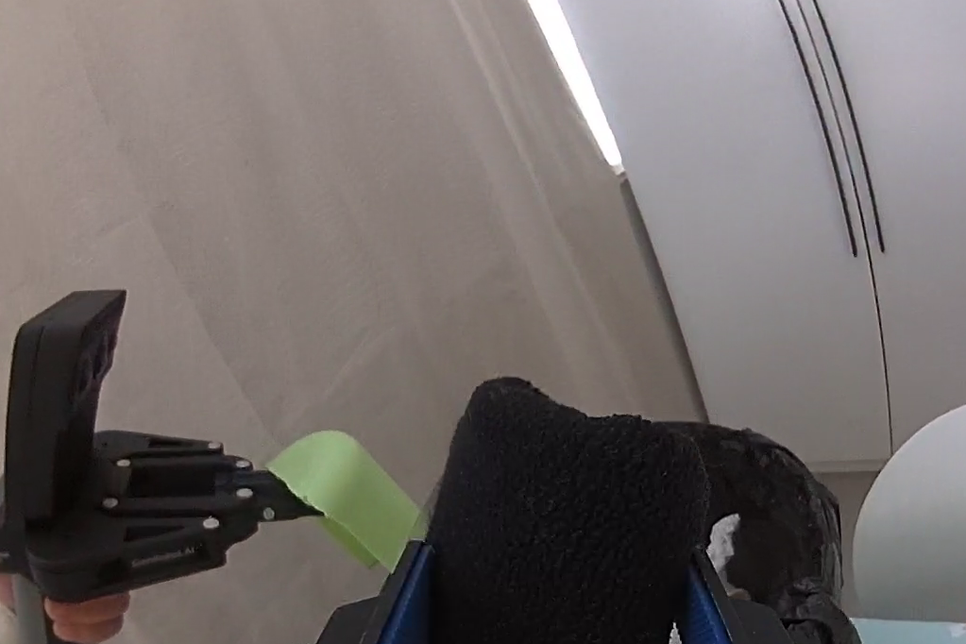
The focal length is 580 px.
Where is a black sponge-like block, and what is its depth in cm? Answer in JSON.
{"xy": [566, 530], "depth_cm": 10.0}
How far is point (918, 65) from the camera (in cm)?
78.2
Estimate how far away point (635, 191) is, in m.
1.260
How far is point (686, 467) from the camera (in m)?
0.104
